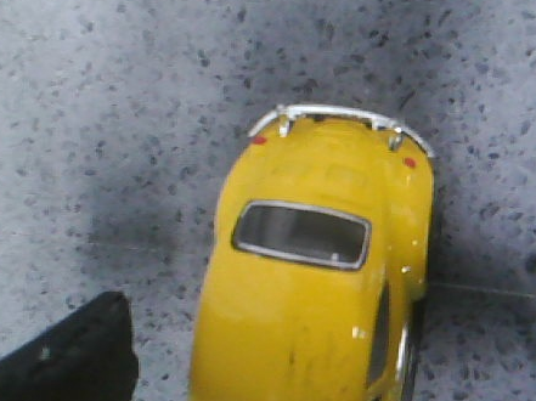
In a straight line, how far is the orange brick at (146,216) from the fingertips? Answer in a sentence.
I don't see an orange brick.

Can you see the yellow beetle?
Yes.

